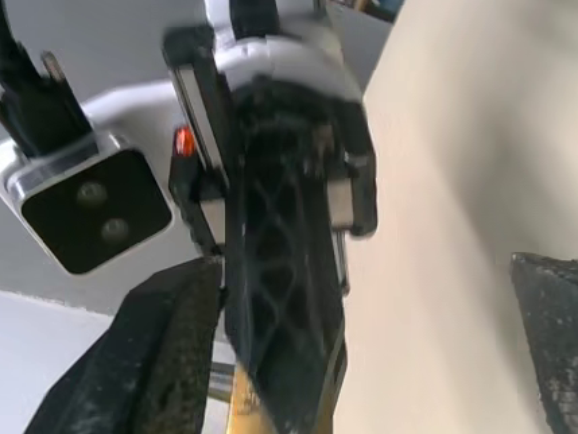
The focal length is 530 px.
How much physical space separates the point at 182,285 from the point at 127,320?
0.01 m

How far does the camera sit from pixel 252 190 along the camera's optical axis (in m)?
0.13

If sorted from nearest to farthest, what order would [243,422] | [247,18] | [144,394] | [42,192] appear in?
[144,394], [243,422], [42,192], [247,18]

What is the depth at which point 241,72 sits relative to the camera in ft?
0.52

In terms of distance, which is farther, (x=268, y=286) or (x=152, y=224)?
(x=152, y=224)

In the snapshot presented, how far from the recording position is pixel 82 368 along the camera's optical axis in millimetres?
68

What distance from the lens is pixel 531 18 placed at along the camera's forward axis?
27.2 cm

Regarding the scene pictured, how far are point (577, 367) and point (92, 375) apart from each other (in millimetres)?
67

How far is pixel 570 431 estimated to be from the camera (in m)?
0.08

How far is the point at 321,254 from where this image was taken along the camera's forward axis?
12.3 centimetres

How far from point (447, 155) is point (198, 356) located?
269mm

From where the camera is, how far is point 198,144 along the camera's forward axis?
0.454 feet

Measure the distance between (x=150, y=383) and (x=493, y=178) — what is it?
237mm

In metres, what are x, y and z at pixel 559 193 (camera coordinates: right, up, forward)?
(0.112, 0.010, 0.213)

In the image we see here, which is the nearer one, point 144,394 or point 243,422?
point 144,394

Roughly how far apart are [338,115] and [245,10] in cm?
5.9

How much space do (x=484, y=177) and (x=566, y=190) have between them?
0.219 feet

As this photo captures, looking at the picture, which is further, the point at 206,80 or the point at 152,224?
the point at 152,224

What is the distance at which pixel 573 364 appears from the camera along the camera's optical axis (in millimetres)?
75

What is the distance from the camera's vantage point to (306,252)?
120mm

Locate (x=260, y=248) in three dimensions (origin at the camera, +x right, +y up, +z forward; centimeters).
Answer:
(-0.6, -0.7, 12.0)

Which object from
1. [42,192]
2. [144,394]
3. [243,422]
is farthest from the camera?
[42,192]

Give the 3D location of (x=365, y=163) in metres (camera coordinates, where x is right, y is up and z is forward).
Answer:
(0.022, 0.015, 0.153)
